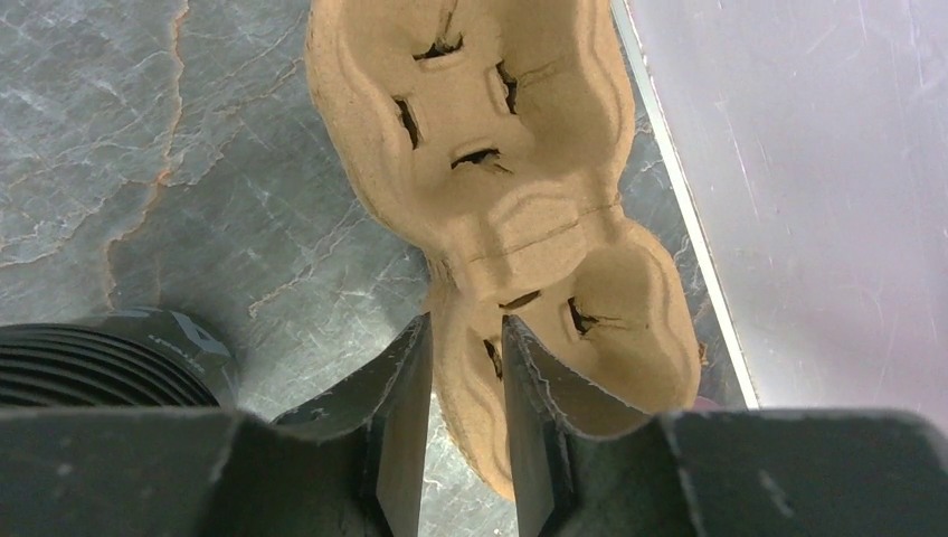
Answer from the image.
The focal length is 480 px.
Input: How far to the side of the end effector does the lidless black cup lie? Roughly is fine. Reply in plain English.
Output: It's 8 cm left.
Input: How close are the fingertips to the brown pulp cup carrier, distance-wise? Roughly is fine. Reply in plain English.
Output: Looks like 10 cm.
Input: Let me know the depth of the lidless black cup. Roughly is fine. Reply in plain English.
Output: Roughly 12 cm from the viewpoint.
